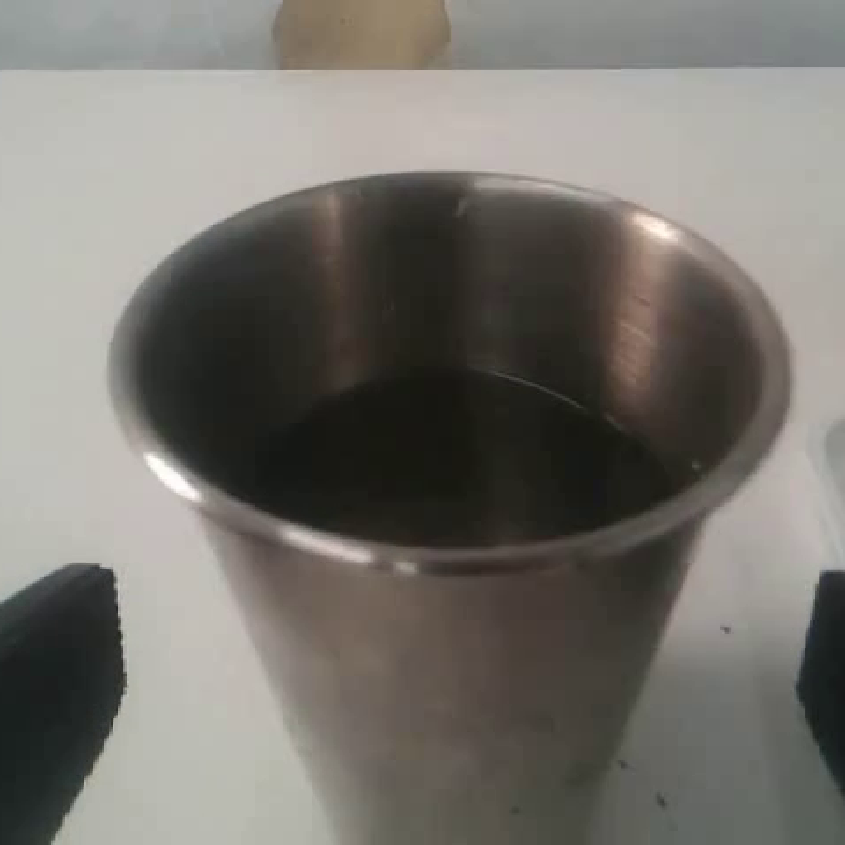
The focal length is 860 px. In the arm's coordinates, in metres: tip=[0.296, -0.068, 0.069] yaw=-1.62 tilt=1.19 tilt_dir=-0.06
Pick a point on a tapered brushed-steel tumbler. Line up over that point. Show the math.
Tapered brushed-steel tumbler: pixel (453, 495)
Going straight down, the gripper lands: below the image
Offset right in the image ≈ 0.000 m
Offset up in the image ≈ 0.045 m
Image right, in the arm's axes = (cos(yaw), sin(yaw)) = (cos(-1.62), sin(-1.62)) = (-0.049, -0.999)
Image up, in the arm's axes = (-sin(yaw), cos(yaw)) = (0.999, -0.049)
Move = offset right · image right + offset up · image up = 0.000 · (-0.049, -0.999) + 0.045 · (0.999, -0.049) = (0.045, -0.002) m
Goal = tip + move = (0.296, -0.068) + (0.045, -0.002) = (0.341, -0.070) m
Distance to move = √(0.045² + (-0.002)²) = 0.045 m
Lined up to begin with (within 0.02 m)? 0.045 ≥ 0.02, so no
